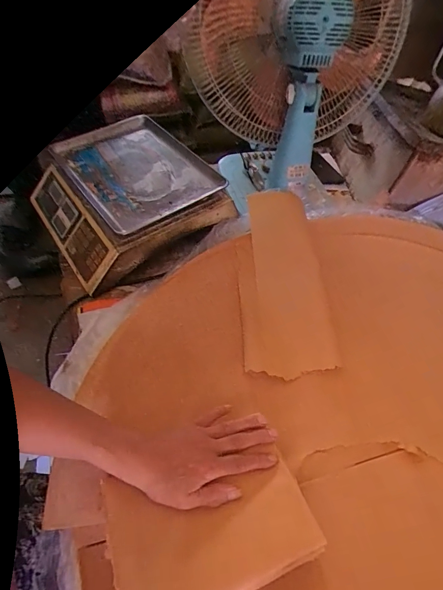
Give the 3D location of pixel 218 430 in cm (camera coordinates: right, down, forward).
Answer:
(-0.3, 16.0, 42.0)

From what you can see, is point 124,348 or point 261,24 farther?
point 261,24

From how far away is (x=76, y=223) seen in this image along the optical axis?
0.675 meters

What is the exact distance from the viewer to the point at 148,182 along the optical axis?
0.681 metres

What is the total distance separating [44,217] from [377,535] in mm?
766

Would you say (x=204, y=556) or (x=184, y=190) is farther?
(x=184, y=190)

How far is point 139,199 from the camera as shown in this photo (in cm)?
64.6

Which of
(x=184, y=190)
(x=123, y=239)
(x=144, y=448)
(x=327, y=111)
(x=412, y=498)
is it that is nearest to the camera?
(x=144, y=448)

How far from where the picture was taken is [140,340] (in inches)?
21.79

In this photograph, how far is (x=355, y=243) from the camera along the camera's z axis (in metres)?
0.694

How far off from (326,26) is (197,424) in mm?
601

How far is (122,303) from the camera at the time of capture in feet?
1.946

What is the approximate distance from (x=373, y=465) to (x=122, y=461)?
1.061ft

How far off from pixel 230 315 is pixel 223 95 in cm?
45.6

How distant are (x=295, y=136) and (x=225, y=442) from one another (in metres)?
0.582

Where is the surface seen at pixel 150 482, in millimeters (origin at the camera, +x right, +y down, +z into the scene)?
(-75, 200, 376)

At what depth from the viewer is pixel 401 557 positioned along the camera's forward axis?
41.8 cm

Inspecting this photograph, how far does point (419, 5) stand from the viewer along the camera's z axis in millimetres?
1276

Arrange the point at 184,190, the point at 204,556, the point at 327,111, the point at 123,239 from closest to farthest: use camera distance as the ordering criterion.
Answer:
the point at 204,556 → the point at 123,239 → the point at 184,190 → the point at 327,111

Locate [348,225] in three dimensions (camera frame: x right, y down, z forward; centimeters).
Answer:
(25.4, -13.9, 71.2)

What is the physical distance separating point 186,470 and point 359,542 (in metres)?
0.234

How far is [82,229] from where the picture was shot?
0.665 meters

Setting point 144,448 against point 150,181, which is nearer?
point 144,448
